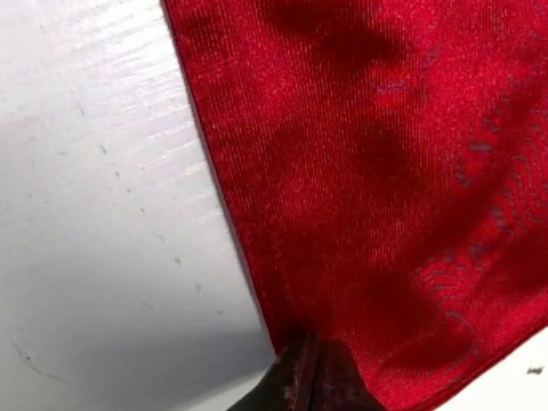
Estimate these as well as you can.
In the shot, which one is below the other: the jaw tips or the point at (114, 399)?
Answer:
the point at (114, 399)
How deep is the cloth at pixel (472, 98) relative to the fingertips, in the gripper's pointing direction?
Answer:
~3 centimeters
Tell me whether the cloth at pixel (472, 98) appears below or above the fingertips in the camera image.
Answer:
above
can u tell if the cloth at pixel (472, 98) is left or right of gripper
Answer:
right
